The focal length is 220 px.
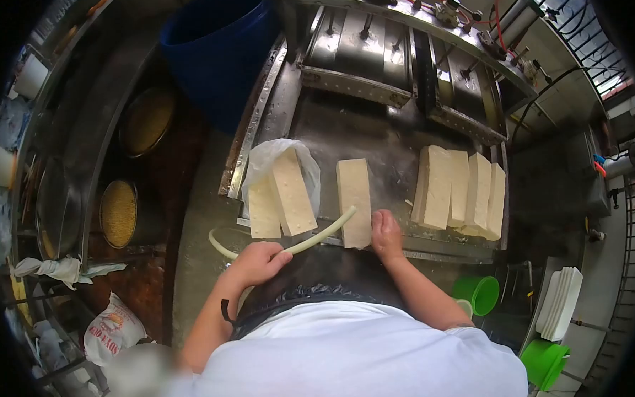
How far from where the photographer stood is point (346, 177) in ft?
1.85

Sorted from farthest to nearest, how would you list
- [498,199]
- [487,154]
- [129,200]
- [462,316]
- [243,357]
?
[129,200]
[487,154]
[498,199]
[462,316]
[243,357]

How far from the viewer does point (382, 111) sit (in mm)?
669

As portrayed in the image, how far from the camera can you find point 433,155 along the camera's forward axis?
0.58 metres

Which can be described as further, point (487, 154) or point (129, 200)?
point (129, 200)

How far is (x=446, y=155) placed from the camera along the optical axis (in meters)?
0.57

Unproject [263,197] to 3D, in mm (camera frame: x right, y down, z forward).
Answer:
(-141, -3, 558)

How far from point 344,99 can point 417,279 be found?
58.1cm

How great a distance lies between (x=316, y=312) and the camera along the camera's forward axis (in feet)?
0.87

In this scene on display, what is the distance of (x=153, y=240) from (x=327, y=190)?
139.1 cm

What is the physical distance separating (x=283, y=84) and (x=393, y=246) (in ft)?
1.99

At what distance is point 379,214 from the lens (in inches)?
21.36

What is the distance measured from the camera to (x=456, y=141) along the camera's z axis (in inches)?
27.31

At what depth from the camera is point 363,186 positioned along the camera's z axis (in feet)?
1.84

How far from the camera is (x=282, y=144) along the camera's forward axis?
1.720ft

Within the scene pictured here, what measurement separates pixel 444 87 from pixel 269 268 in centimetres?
76.6

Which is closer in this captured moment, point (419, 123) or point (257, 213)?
point (257, 213)

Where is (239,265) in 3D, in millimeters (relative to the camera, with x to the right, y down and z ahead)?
(-152, 131, 396)

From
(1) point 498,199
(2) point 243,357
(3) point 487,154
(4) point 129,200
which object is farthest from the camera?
(4) point 129,200

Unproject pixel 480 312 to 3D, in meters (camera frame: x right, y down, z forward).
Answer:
(1.156, 0.804, 1.071)

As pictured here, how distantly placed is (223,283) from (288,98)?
0.58 m

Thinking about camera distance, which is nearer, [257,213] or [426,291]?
[426,291]

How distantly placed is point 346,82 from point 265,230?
474mm
